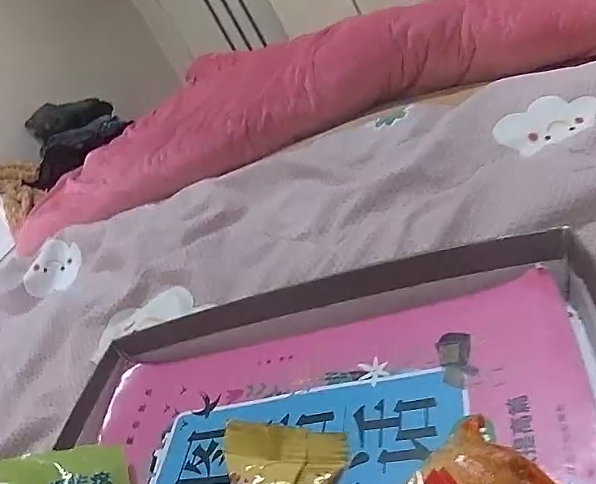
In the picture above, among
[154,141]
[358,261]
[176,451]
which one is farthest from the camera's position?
[154,141]

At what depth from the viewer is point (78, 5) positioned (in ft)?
8.484

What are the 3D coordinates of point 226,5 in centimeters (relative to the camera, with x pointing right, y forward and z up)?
(-43.5, 305.5, 161.2)

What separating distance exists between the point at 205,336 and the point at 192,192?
268 millimetres

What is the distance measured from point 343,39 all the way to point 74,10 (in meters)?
2.573

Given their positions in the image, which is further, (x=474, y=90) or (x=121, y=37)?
(x=121, y=37)

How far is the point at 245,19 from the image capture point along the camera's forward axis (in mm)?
3094

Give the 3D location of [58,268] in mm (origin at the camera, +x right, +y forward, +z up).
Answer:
(-296, 576, -19)

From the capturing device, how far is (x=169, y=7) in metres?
3.110

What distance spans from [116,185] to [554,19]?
2.103 ft

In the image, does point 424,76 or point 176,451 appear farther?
point 424,76

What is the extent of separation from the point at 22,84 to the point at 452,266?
8.112ft

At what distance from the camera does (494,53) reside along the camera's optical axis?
59.1 cm

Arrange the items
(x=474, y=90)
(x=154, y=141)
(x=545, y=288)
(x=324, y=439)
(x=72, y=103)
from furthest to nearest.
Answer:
(x=72, y=103) > (x=154, y=141) > (x=474, y=90) > (x=545, y=288) > (x=324, y=439)

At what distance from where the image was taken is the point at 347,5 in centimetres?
234.8

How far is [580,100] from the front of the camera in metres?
0.367

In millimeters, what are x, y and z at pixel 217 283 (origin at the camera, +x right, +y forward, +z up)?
(-63, 389, -32)

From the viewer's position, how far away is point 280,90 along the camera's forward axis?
67.4 cm

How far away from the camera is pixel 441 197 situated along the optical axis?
1.119 ft

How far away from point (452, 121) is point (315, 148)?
0.464ft

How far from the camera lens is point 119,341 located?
32.9 cm

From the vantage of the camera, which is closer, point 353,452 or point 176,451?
point 353,452

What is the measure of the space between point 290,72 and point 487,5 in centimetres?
29.0
